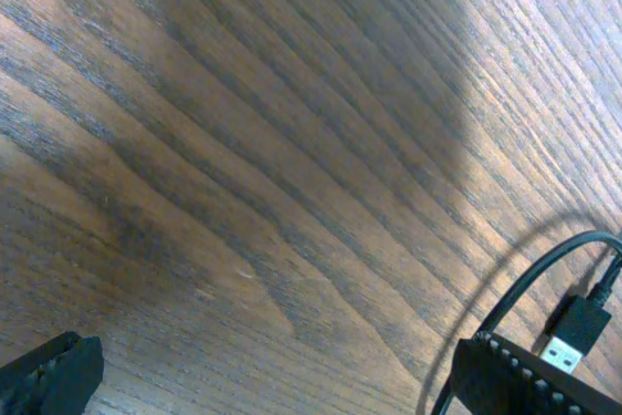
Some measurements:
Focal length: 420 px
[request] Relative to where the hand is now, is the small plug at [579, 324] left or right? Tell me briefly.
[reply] Going by the photo, right.
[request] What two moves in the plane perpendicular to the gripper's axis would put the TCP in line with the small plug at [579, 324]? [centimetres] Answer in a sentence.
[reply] Go 13cm right and 5cm down.
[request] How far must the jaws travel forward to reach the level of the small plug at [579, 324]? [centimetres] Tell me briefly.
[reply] Around 7cm forward.
